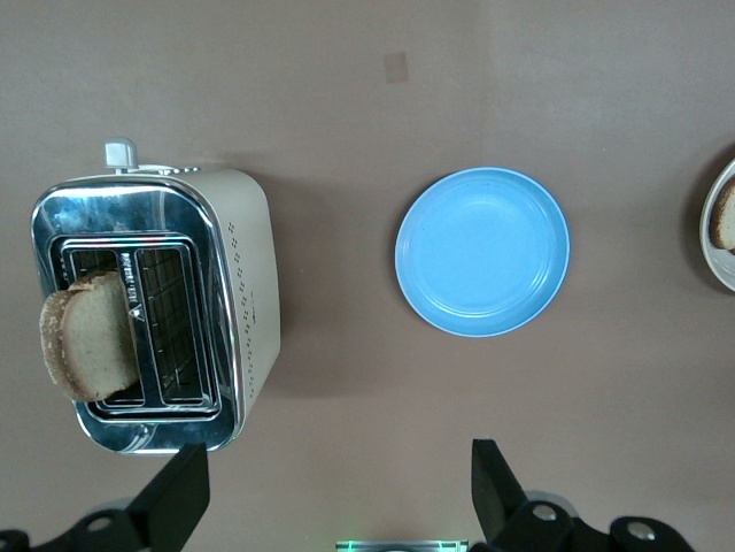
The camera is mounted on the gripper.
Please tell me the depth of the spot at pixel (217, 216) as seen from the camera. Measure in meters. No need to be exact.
0.35 m
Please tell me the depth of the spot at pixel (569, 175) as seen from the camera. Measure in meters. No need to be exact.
0.51 m
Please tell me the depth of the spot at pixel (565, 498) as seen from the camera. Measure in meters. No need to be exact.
0.63 m
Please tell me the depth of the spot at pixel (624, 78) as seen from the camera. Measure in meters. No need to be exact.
0.48 m
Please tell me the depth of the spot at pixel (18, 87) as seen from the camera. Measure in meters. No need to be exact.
0.49 m
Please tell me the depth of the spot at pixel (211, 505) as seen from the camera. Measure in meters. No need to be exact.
0.64 m
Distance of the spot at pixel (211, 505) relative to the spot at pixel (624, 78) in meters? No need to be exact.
0.76 m
